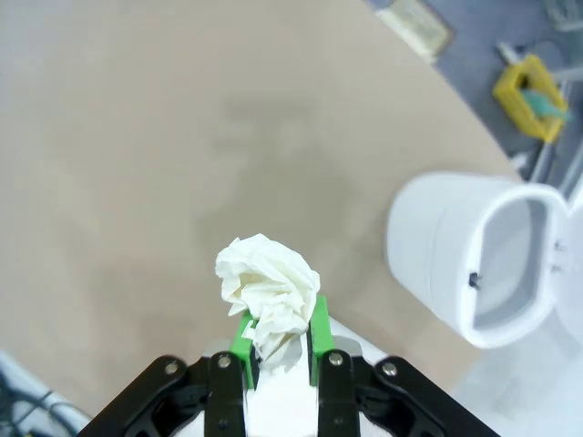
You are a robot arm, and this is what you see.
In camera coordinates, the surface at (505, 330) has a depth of 233 millimetres.
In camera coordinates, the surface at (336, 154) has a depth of 310 millimetres.
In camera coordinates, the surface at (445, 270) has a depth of 223 millimetres.
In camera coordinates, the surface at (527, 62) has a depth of 1063 millimetres.
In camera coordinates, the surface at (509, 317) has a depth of 248 millimetres.
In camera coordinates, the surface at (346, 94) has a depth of 298 millimetres.
